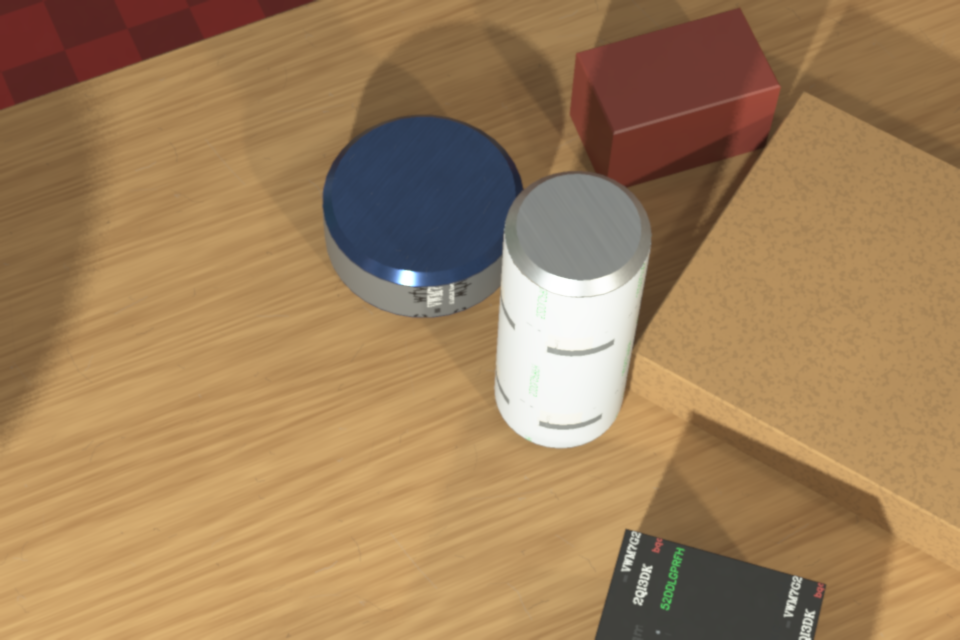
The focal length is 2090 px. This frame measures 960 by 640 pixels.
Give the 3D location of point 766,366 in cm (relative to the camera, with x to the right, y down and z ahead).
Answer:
(11.5, 1.9, 84.0)

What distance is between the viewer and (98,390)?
864 millimetres

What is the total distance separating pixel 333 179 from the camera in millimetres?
875

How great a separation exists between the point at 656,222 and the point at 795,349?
0.099m

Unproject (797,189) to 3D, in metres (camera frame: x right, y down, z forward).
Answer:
(0.134, -0.055, 0.881)

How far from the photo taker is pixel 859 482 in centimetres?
82.1

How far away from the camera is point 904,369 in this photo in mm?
841

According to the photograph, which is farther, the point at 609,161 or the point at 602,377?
the point at 609,161

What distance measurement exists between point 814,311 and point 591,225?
144 mm

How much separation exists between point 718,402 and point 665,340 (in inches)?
1.32

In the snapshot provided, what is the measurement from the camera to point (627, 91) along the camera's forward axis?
0.884 meters

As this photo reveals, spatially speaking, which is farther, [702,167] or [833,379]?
[702,167]

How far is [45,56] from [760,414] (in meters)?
1.181

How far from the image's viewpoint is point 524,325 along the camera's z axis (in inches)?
30.50

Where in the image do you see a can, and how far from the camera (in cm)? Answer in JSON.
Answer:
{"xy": [419, 214], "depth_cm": 86.7}

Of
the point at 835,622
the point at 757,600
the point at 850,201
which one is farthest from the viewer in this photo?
the point at 850,201

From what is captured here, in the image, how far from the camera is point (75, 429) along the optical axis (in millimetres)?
855

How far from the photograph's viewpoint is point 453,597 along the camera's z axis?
0.823m
